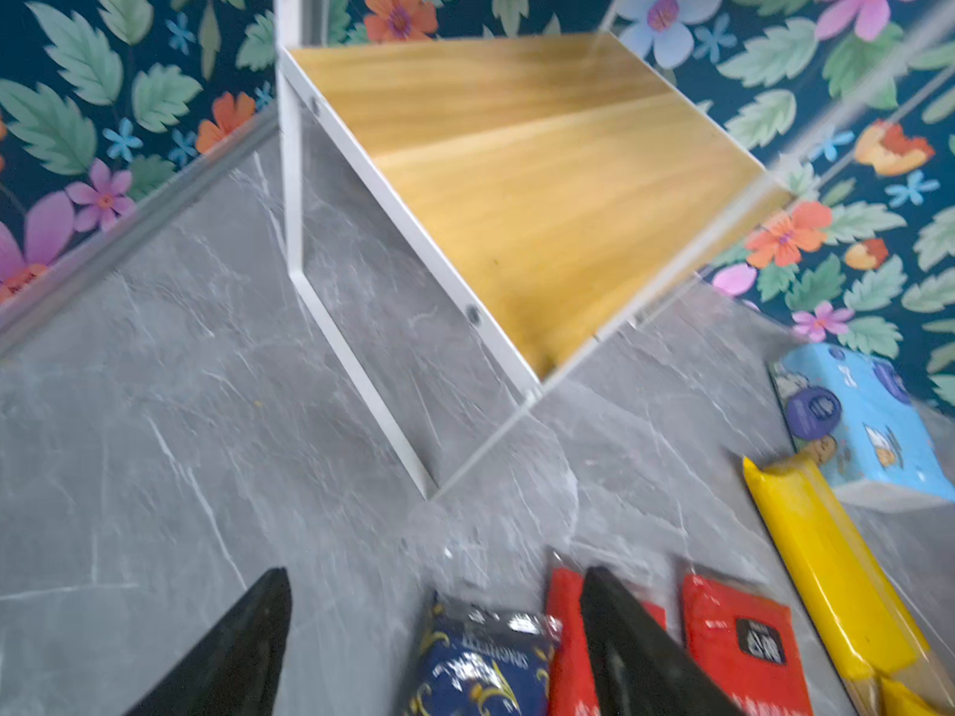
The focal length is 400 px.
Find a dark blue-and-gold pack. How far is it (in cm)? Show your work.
Pixel: (485, 650)
Endpoints: (420, 654), (548, 680)
Apparent size = sqrt((548 - 420)**2 + (680 - 654)**2) = 131 px
Physical size ~ 7.4 cm
Distance = focal length * physical size / apparent size = 400 * 7.4 / 131 = 22.6 cm
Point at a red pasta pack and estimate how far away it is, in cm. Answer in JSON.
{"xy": [740, 632], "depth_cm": 26.9}
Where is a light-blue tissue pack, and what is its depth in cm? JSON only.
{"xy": [855, 423], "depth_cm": 35.9}
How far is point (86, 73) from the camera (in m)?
0.30
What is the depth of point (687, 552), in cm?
31.5
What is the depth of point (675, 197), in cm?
24.2
